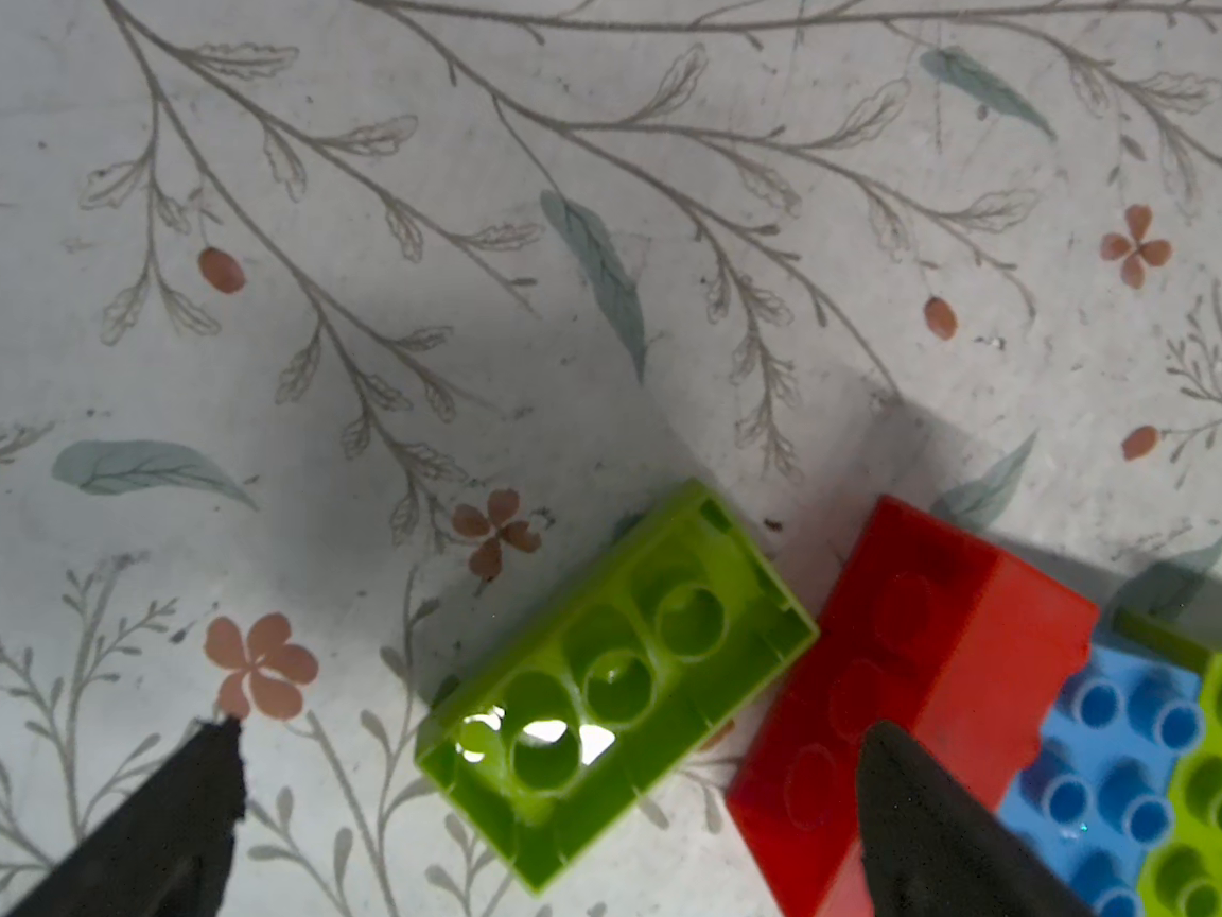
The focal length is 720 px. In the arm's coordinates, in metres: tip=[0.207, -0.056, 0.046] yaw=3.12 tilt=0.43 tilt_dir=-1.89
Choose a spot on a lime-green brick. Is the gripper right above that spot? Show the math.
Lime-green brick: pixel (682, 626)
Going straight down, the gripper lands at: (524, 673)
Gap right in the picture: about 0.027 m
Gap up in the picture: about 0.007 m
Picture right, in the arm's axes = (cos(yaw), sin(yaw)) = (cos(3.12), sin(3.12)) = (-1.000, 0.022)
Picture up, in the arm's axes = (-sin(yaw), cos(yaw)) = (-0.022, -1.000)
Move = gap right * picture right + gap up * picture up = 0.027 * (-1.000, 0.022) + 0.007 * (-0.022, -1.000) = (-0.027, -0.006) m
Goal = tip + move = (0.207, -0.056) + (-0.027, -0.006) = (0.180, -0.062) m
Distance to move = sqrt((-0.027)^2 + (-0.006)^2) = 0.028 m
Lined up (within 0.02 m)? 0.028 >= 0.02, so no
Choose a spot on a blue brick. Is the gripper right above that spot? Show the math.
Blue brick: pixel (1085, 807)
Going straight down, the gripper lands at: (524, 673)
Gap right in the picture: about 0.091 m
Gap up in the picture: about -0.020 m
Picture right, in the arm's axes = (cos(yaw), sin(yaw)) = (cos(3.12), sin(3.12)) = (-1.000, 0.022)
Picture up, in the arm's axes = (-sin(yaw), cos(yaw)) = (-0.022, -1.000)
Move = gap right * picture right + gap up * picture up = 0.091 * (-1.000, 0.022) + (-0.020) * (-0.022, -1.000) = (-0.091, 0.022) m
Goal = tip + move = (0.207, -0.056) + (-0.091, 0.022) = (0.116, -0.034) m
Distance to move = sqrt((-0.091)^2 + 0.022^2) = 0.094 m
Lined up (within 0.02 m)? 0.094 >= 0.02, so no
